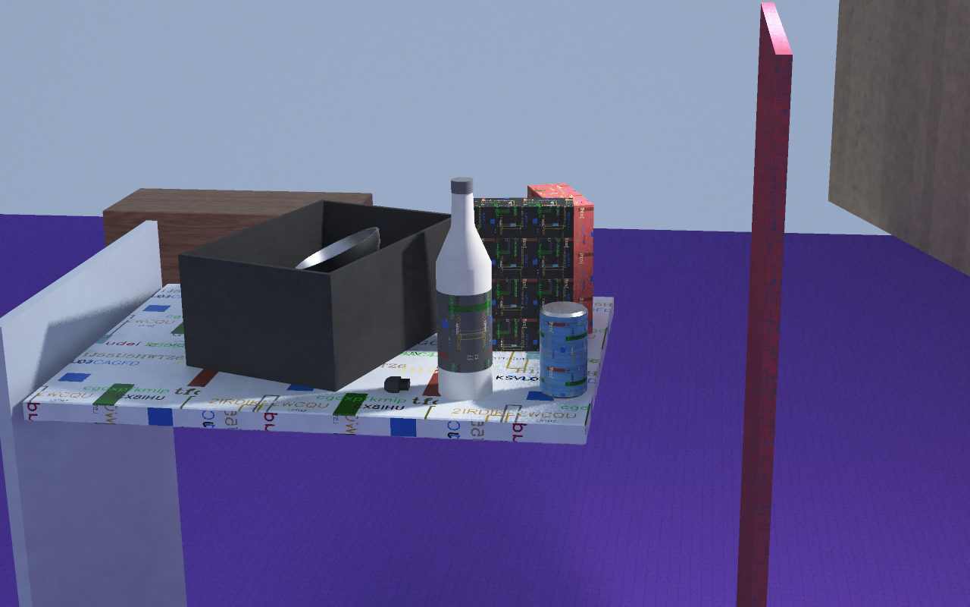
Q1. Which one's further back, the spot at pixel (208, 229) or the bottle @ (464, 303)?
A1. the spot at pixel (208, 229)

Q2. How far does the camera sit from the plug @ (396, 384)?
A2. 6.9 ft

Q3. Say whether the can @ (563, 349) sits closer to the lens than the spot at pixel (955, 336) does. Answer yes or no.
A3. yes

